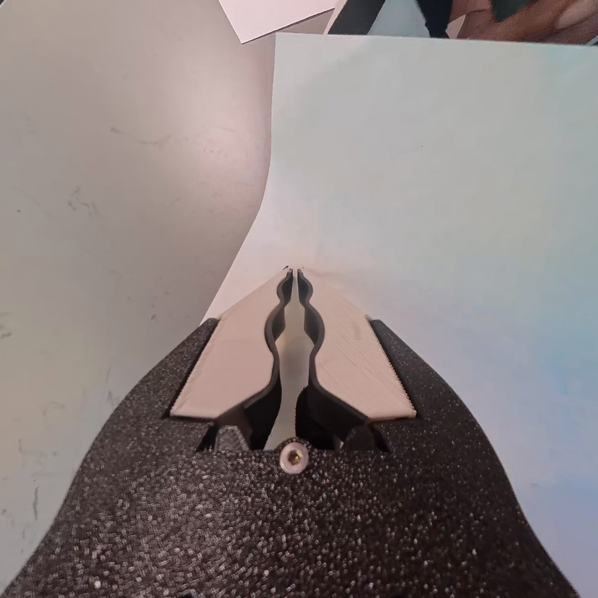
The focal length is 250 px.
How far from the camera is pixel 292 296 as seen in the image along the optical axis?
15.3 cm

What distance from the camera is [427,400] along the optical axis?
0.223ft

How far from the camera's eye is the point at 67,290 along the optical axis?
6.06 inches

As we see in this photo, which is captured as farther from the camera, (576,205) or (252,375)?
(576,205)

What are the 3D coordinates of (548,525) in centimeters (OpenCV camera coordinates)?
(12.7, 11.5, 12.8)

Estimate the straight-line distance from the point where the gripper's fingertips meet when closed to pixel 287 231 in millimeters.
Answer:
30

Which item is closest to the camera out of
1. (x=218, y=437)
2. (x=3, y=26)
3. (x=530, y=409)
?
(x=218, y=437)

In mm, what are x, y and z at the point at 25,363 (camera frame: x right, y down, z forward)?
(-160, 37, 146)

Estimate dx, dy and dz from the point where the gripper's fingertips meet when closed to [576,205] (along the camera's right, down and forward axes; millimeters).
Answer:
(175, -45, 6)

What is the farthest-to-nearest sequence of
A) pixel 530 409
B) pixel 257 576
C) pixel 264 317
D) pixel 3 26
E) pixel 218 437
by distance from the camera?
pixel 3 26 → pixel 530 409 → pixel 264 317 → pixel 218 437 → pixel 257 576

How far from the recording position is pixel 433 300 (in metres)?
0.150

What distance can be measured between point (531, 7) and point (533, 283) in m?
0.133

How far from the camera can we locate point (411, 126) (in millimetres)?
170

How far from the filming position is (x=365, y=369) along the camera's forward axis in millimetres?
77

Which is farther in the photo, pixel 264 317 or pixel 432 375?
pixel 264 317

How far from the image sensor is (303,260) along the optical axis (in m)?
0.156

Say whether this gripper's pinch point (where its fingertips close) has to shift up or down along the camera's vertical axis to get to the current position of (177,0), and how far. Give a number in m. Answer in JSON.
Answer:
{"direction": "up", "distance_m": 0.217}

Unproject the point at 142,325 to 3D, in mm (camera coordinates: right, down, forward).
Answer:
(-93, 16, 150)

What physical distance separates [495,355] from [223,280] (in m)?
0.165

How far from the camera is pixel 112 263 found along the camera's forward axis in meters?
0.157

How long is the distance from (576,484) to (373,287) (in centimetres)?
14.5

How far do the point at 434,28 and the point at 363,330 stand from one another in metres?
0.161

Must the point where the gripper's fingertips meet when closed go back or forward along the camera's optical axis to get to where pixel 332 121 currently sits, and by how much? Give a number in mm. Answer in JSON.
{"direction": "forward", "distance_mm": 20}

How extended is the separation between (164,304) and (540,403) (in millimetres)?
222

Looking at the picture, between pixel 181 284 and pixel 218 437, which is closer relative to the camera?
pixel 218 437

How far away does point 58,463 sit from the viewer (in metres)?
0.136

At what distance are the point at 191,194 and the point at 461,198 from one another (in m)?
0.175
